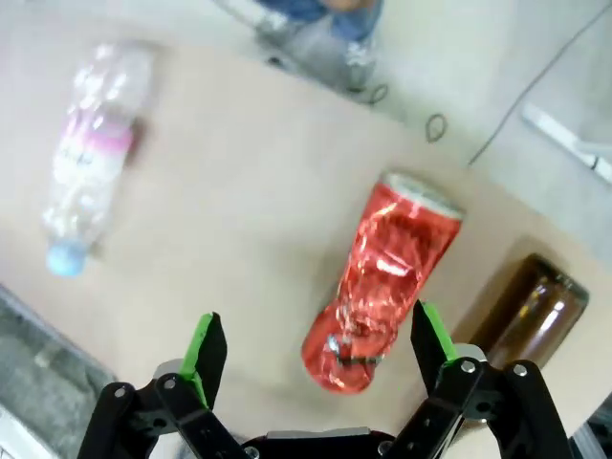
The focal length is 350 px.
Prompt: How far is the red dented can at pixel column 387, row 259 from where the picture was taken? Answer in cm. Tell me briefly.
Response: Depth: 19.1 cm.

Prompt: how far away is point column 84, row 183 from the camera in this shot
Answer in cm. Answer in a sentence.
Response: The depth is 21.1 cm.

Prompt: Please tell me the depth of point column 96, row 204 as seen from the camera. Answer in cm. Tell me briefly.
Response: About 22.1 cm.

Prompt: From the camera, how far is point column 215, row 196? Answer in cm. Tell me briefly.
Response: Estimated at 23.0 cm.

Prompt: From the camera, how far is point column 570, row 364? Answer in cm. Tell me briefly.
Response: Somewhere near 20.0 cm.

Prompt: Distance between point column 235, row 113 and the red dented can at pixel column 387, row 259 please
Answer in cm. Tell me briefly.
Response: Around 13.0 cm.

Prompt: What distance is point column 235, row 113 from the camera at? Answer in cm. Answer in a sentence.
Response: I'd say 21.0 cm.

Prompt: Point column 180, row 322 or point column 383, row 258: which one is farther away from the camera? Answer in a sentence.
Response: Point column 180, row 322 is the more distant one.

